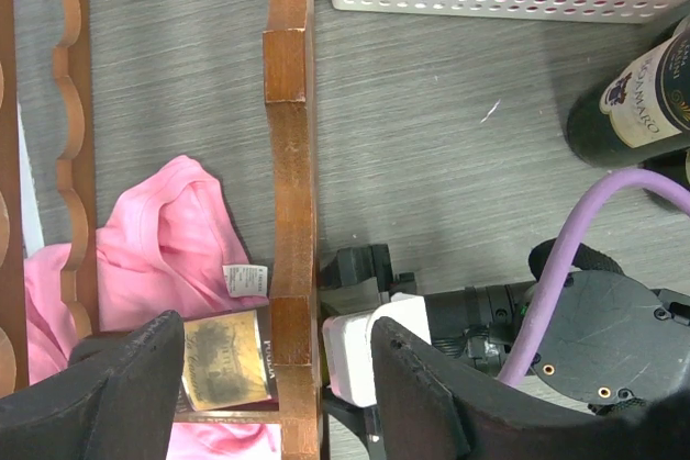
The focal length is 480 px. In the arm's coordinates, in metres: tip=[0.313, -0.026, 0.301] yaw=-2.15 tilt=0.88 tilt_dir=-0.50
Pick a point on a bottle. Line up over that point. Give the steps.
Bottle: at (672, 104)
Where the gripper would land: (282, 313)
Error right in the image: about 0.225 m
Error up in the image: about 0.115 m
Image right, in the arm's axes = (cos(yaw), sin(yaw)) = (cos(-2.15), sin(-2.15)) = (-0.547, -0.837)
Image up, in the arm's axes = (-sin(yaw), cos(yaw)) = (0.837, -0.547)
Move = error right * image right + error up * image up = 0.225 * (-0.547, -0.837) + 0.115 * (0.837, -0.547) = (-0.027, -0.251) m
New position = tip + move = (0.313, -0.026) + (-0.027, -0.251) = (0.286, -0.277) m
Length of the move = sqrt((-0.027)^2 + (-0.251)^2) = 0.252 m
Lined up before moving (within 0.02 m)? 0.252 >= 0.02, so no
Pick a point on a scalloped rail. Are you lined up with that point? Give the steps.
Scalloped rail: at (71, 52)
Where the gripper would land: (282, 313)
Error right in the image: about -0.206 m
Error up in the image: about 0.203 m
Image right, in the arm's axes = (cos(yaw), sin(yaw)) = (cos(-2.15), sin(-2.15)) = (-0.547, -0.837)
Image up, in the arm's axes = (-sin(yaw), cos(yaw)) = (0.837, -0.547)
Move = error right * image right + error up * image up = -0.206 * (-0.547, -0.837) + 0.203 * (0.837, -0.547) = (0.283, 0.061) m
New position = tip + move = (0.313, -0.026) + (0.283, 0.061) = (0.596, 0.035) m
Length of the move = sqrt(0.283^2 + 0.061^2) = 0.289 m
Lined up (within 0.02 m)? 0.289 >= 0.02, so no
